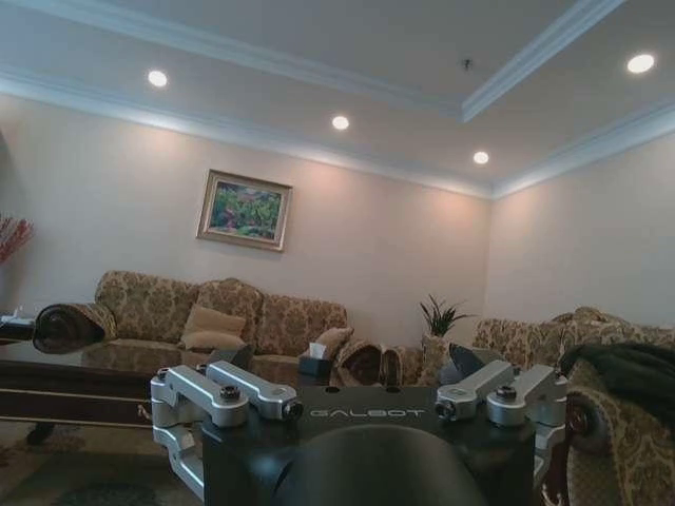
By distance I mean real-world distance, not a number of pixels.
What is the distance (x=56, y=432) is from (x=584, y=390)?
249.0 centimetres

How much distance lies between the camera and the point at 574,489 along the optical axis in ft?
4.738

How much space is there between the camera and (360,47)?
111.28 inches

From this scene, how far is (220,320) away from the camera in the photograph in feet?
10.878

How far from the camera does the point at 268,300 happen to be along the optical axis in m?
3.554

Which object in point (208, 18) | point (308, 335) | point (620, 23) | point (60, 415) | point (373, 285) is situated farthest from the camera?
point (373, 285)

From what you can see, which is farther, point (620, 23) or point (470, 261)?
point (470, 261)

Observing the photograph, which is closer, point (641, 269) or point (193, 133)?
point (641, 269)

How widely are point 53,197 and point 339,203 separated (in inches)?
98.79

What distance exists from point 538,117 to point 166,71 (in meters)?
2.917

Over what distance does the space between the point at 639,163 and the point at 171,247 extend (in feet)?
12.299

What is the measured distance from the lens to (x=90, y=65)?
3.264 m

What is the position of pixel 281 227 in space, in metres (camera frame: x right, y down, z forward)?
(-0.483, -0.278, 3.916)

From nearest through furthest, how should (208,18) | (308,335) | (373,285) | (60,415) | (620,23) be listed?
(60,415), (620,23), (208,18), (308,335), (373,285)

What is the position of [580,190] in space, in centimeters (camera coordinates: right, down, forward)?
(207.8, -55.6, 342.5)

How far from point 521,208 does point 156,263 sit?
3496 mm

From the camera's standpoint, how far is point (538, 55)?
8.445 ft

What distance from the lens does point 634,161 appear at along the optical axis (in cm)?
297.2

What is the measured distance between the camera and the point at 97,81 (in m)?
3.497

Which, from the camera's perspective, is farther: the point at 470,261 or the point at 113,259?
the point at 470,261

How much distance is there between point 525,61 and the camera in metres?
2.674

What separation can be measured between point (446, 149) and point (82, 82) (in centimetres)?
331.3

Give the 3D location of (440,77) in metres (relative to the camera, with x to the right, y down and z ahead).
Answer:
(0.800, -1.326, 3.037)
